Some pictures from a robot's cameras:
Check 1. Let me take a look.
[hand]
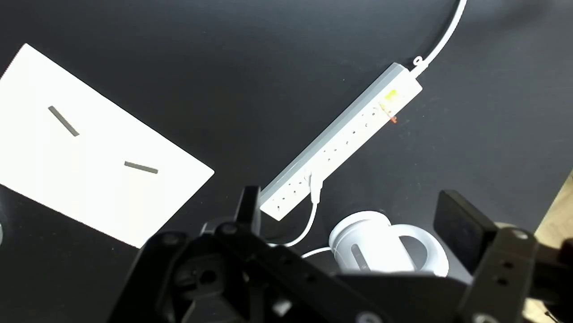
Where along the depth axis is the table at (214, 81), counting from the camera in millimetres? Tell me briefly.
484mm, roughly.
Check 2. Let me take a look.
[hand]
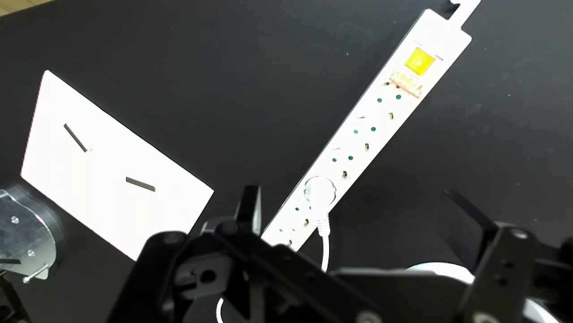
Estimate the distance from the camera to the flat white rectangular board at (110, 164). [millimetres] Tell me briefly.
510mm or so.
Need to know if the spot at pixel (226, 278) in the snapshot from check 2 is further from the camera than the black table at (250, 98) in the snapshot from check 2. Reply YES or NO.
NO
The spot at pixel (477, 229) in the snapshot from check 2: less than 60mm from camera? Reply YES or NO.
NO
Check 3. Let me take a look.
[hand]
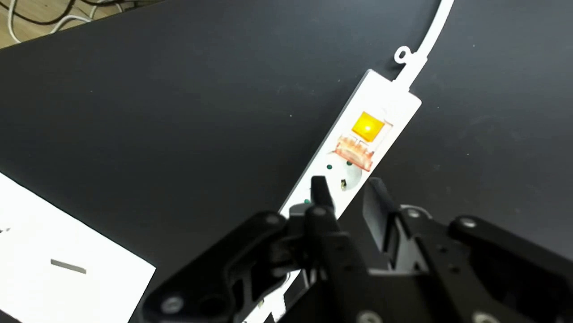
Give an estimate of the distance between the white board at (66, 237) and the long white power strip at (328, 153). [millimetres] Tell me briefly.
Approximately 359mm.
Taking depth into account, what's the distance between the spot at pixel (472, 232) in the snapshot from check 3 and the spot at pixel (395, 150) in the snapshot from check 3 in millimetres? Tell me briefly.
approx 212mm
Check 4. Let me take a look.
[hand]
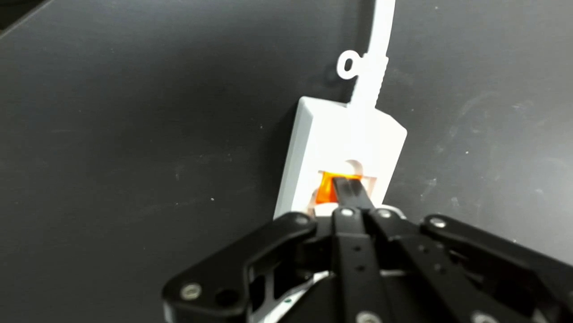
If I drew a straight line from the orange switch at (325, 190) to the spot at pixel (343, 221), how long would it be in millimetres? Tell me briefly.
roughly 57mm
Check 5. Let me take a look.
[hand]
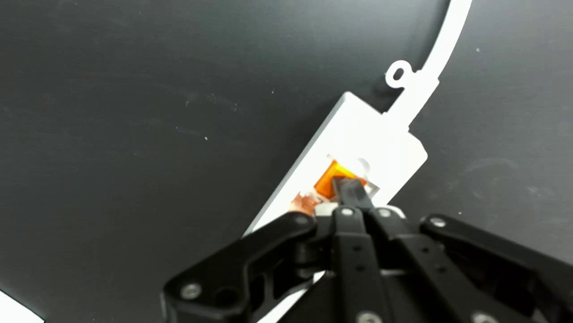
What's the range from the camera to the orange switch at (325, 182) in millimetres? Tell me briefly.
Estimated at 183mm.
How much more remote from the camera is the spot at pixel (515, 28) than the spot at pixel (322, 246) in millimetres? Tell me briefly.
About 50mm further away.
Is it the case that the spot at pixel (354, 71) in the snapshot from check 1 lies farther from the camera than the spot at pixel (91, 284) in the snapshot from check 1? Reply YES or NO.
NO
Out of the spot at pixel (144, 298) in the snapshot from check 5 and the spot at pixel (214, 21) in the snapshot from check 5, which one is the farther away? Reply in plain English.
The spot at pixel (144, 298) in the snapshot from check 5, I'd say.
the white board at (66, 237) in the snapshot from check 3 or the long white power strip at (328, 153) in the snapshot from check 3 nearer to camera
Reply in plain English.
The long white power strip, by the look of it.
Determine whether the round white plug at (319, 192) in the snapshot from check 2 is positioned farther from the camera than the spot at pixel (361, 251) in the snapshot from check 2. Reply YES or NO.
NO
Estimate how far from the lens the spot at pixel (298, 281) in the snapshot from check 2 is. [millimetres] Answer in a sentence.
It's 83mm away.
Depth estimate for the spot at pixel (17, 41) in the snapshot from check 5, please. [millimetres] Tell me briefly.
Approximately 229mm.
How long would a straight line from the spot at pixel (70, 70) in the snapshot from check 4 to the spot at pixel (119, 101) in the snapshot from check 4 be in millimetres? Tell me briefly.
26mm
